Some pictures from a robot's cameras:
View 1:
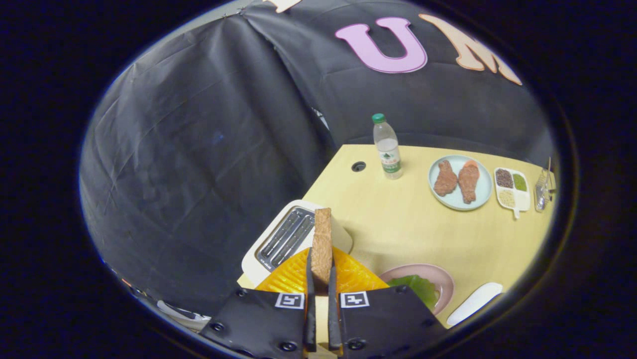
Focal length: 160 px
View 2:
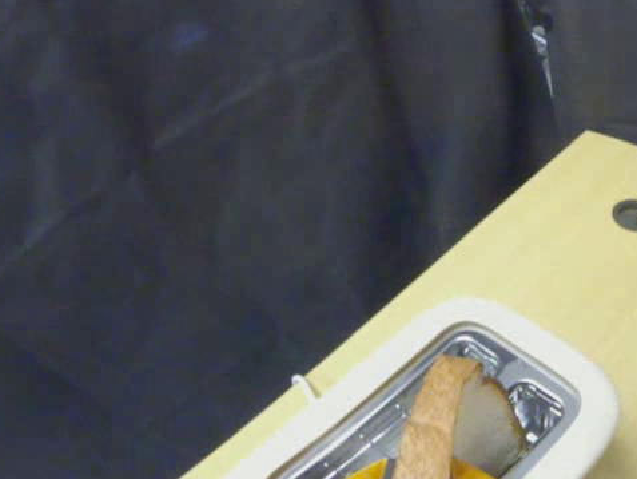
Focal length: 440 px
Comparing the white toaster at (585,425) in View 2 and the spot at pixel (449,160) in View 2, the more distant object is the spot at pixel (449,160) in View 2.
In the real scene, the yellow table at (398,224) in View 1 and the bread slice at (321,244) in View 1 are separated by 31 cm, point to point.
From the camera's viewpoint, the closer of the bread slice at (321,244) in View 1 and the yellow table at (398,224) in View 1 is the bread slice.
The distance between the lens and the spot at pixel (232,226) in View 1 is 62 cm.
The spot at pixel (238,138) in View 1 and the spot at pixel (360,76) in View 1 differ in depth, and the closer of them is the spot at pixel (360,76) in View 1.
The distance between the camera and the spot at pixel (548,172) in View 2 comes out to 52 cm.
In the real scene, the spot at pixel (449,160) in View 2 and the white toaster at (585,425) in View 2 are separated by 58 cm, point to point.
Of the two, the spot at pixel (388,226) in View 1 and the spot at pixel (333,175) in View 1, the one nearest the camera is the spot at pixel (388,226) in View 1.
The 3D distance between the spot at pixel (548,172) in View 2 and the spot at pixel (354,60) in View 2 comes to 31 cm.
